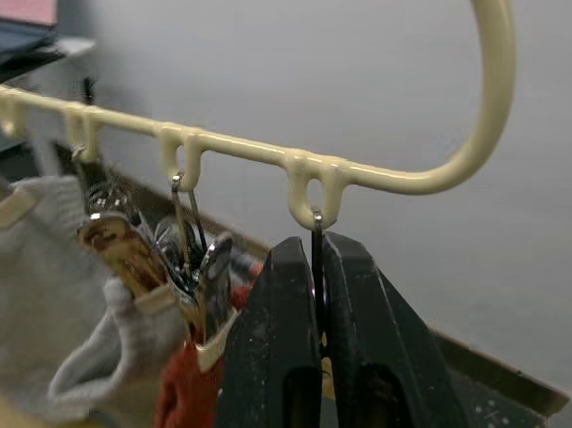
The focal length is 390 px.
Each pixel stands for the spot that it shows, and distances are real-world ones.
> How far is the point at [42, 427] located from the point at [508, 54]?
That's roughly 34 cm.
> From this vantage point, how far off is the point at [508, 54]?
That's 7 cm.
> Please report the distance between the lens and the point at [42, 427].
It's 27 cm away.
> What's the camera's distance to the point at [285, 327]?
7 cm or so.
